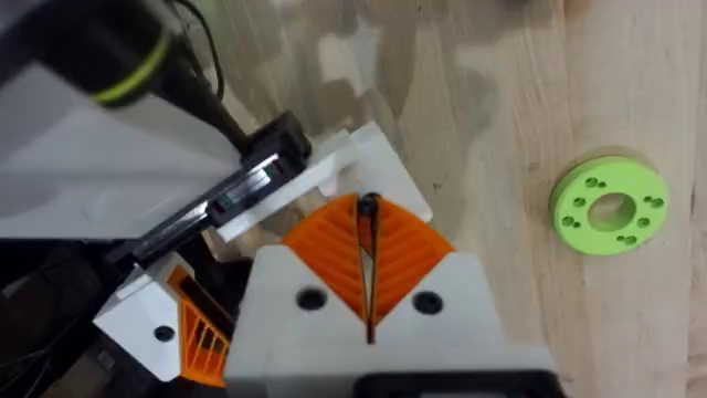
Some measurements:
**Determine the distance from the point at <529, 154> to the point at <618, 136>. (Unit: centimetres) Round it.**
Estimated: 7 cm.

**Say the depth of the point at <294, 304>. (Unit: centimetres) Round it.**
I'd estimate 13 cm.

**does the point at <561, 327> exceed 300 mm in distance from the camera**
yep

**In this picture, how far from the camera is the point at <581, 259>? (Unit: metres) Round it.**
0.39 m.

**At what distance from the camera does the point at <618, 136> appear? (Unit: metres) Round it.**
Maybe 0.34 m.

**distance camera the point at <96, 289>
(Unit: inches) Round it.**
60 in, roughly.

